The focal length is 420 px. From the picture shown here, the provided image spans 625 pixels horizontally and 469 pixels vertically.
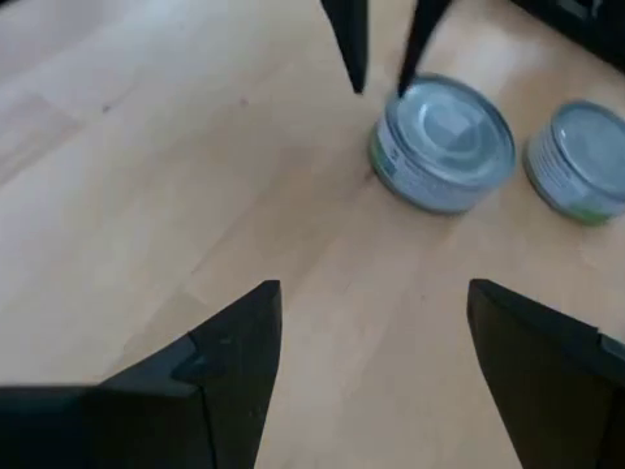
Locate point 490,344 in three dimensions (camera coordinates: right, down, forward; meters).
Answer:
(0.039, 0.024, 0.090)

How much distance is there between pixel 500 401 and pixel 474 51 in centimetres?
33.6

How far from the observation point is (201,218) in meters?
0.214

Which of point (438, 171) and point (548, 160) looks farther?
point (548, 160)

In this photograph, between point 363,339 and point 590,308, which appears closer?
point 363,339

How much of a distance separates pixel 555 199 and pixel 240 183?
0.684 feet

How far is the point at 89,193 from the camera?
0.206m

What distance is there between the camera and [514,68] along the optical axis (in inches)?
13.83

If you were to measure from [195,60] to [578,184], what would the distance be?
254mm

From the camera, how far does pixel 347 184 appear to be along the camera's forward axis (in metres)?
0.247

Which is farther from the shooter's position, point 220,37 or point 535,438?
point 220,37

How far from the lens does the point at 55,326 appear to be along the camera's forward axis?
17.6cm

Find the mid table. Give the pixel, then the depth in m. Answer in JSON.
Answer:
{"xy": [370, 313], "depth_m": 0.212}

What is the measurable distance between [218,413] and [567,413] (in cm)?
5.5

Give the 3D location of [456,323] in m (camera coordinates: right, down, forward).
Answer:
(0.077, 0.048, 0.222)

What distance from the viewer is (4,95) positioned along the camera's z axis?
220 mm

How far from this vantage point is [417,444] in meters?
0.188

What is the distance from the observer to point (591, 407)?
60 millimetres
